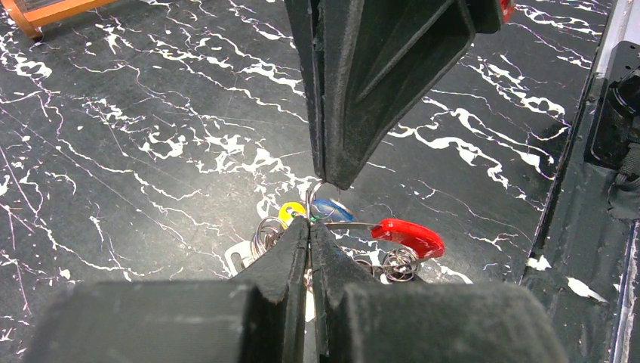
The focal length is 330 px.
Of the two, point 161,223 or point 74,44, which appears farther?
point 74,44

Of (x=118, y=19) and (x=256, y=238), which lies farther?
(x=118, y=19)

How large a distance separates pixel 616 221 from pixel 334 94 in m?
0.321

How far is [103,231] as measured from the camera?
268 millimetres

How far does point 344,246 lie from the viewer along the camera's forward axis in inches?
10.56

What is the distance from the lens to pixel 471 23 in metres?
0.119

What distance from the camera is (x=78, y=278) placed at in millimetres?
250

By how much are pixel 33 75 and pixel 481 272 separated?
0.486m

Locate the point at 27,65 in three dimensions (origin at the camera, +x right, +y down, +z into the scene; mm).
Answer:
(-317, -132, 357)

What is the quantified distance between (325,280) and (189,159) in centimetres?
25.9

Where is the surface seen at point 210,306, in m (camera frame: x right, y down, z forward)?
(-0.010, 0.012, 0.032)

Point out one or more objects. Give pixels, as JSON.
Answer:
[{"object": "keyring", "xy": [407, 236]}]

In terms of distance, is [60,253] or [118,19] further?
[118,19]

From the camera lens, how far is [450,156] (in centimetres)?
31.2

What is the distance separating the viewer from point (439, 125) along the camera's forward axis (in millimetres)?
330

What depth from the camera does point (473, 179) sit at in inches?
11.83

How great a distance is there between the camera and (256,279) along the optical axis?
0.077 m

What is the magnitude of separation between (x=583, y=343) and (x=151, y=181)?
370 mm
